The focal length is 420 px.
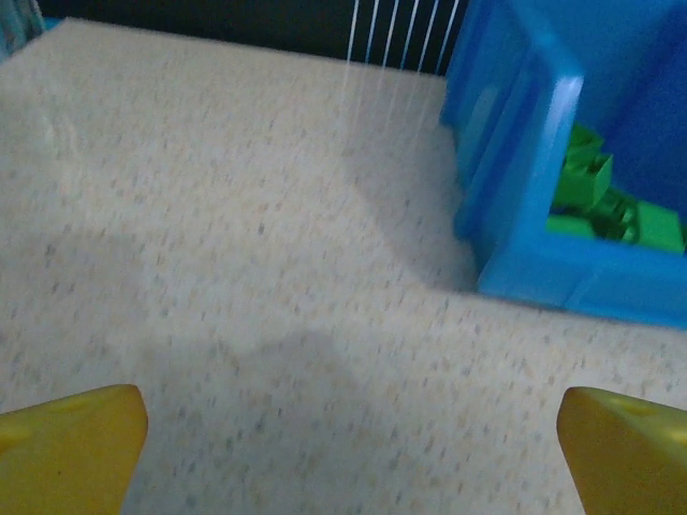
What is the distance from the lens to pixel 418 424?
17.1cm

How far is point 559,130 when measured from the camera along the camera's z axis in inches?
6.49

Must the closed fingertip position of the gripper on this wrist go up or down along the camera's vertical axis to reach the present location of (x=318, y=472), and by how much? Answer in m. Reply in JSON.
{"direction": "down", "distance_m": 0.045}

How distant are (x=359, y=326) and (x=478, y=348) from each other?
0.192 ft

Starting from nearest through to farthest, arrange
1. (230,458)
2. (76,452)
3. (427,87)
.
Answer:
(76,452)
(230,458)
(427,87)

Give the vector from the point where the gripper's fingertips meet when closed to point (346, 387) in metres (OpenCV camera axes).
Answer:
(0.000, 0.021, 0.084)

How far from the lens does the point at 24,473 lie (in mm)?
61

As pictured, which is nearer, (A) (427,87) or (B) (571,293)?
(B) (571,293)

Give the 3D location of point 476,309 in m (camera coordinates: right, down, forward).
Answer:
(0.069, 0.027, 0.216)

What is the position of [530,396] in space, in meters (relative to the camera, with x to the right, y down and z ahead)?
(0.084, 0.063, 0.187)

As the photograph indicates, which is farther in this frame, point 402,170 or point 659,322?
point 402,170

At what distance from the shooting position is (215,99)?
1.058 ft

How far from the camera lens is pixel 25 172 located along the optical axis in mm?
239

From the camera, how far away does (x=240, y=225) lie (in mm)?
234

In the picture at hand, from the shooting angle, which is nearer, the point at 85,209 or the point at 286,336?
the point at 286,336

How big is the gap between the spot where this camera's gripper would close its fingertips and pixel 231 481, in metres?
0.081

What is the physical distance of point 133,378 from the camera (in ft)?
0.547

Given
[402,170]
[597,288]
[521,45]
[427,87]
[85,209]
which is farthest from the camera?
[427,87]

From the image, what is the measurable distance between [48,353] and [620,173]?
390 mm

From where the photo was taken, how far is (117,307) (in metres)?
0.187

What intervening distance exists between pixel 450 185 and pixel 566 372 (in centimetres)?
14.3

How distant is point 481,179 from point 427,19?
0.262m

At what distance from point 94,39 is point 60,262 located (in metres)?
0.268

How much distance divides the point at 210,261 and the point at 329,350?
7.7 centimetres

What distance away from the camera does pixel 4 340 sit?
6.67 inches

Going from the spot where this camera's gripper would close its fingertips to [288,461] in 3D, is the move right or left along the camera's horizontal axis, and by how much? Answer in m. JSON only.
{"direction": "left", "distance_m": 0.022}

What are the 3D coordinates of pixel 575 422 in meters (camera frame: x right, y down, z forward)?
(0.048, 0.034, 0.086)
